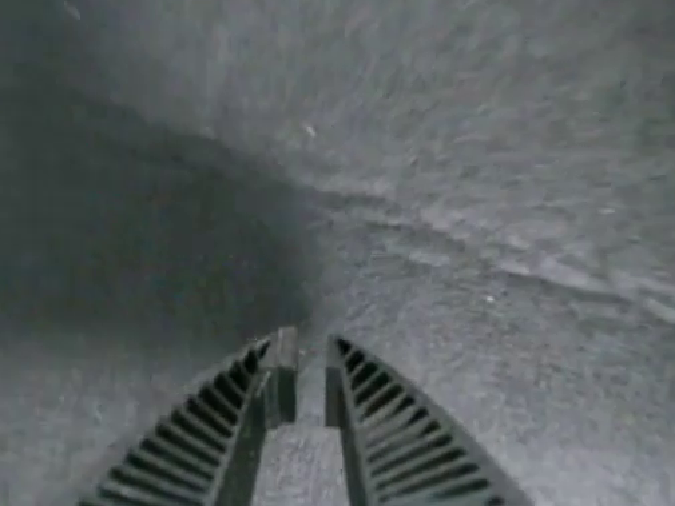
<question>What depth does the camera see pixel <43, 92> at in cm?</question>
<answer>The camera is 13.0cm from pixel <43, 92>.</answer>
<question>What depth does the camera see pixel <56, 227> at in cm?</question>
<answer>The camera is 13.1cm from pixel <56, 227>.</answer>
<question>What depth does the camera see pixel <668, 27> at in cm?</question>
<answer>The camera is 14.1cm from pixel <668, 27>.</answer>
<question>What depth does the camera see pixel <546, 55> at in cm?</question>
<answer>The camera is 13.9cm from pixel <546, 55>.</answer>
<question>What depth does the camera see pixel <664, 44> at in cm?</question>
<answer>The camera is 14.1cm from pixel <664, 44>.</answer>
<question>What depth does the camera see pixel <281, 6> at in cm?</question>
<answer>The camera is 13.4cm from pixel <281, 6>.</answer>
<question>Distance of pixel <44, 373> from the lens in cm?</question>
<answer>13.0cm from the camera.</answer>
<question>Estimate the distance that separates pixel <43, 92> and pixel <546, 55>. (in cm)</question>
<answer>The distance is about 11.0cm.</answer>
